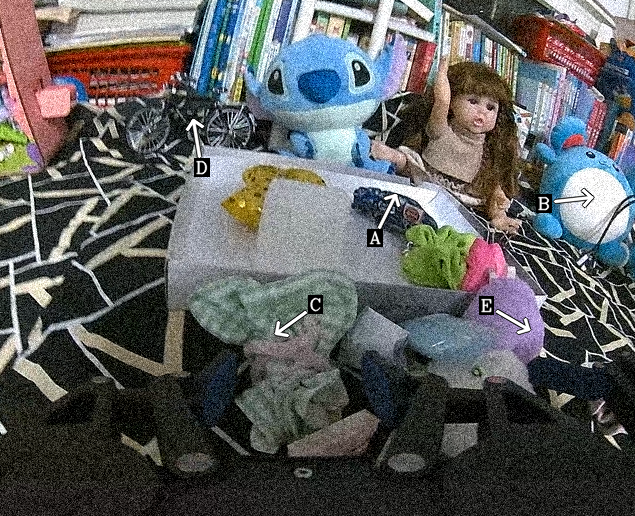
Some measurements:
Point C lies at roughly 6.1 inches from the camera.
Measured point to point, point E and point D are 17.7 inches apart.
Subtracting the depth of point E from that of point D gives 8.7 inches.
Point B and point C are 23.6 inches apart.
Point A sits 14.0 inches from the camera.
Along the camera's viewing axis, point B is 18.9 inches out.
